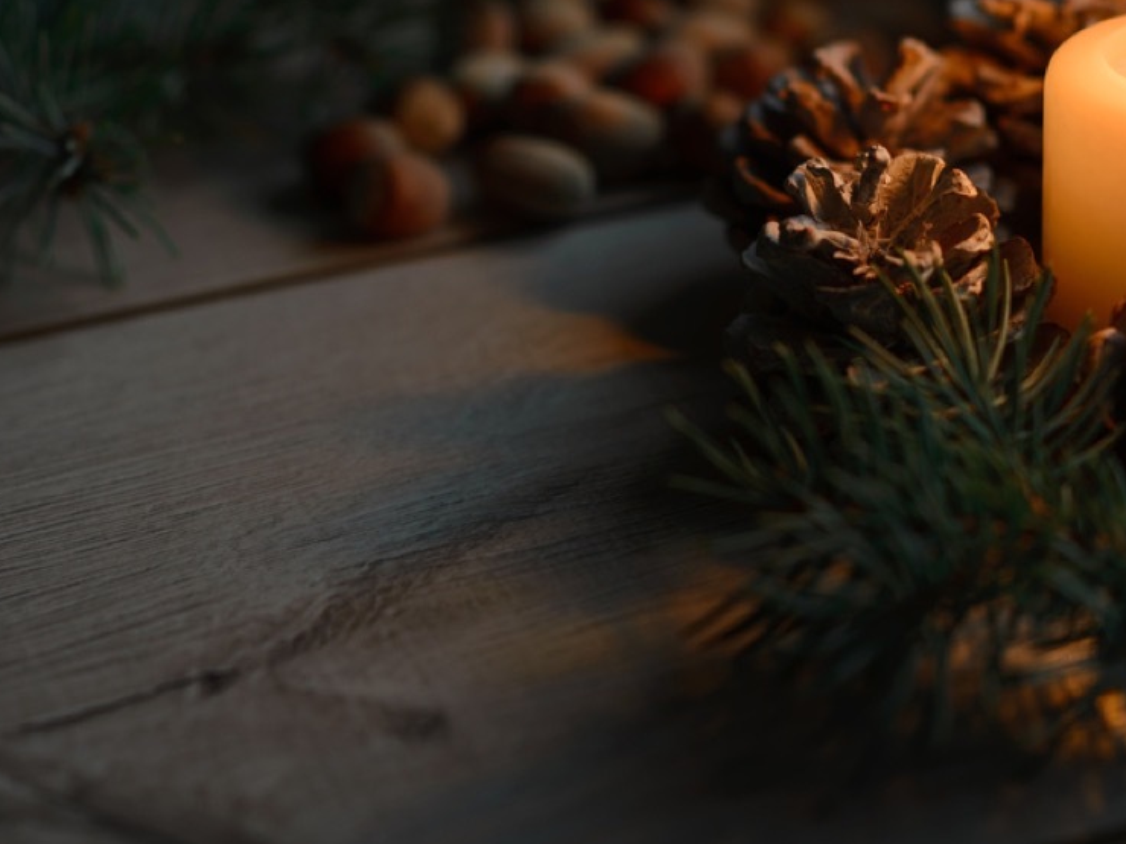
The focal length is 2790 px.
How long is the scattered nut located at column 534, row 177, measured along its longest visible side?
1 in end to end.
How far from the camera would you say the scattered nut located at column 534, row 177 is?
The camera is 25 in from the scattered nut located at column 534, row 177.
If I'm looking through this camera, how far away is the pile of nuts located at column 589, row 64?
Depth: 27 in.
